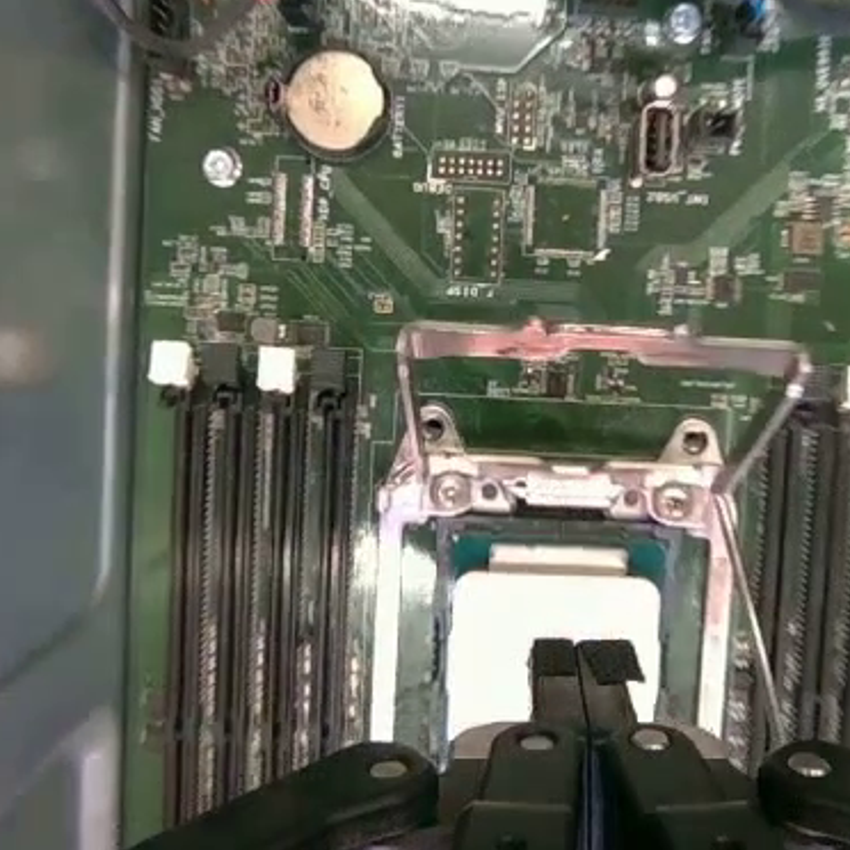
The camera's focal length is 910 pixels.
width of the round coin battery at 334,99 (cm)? 2.1
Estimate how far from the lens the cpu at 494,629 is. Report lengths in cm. 18.9
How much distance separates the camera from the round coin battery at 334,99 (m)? 0.185
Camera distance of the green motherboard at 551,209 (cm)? 19.4
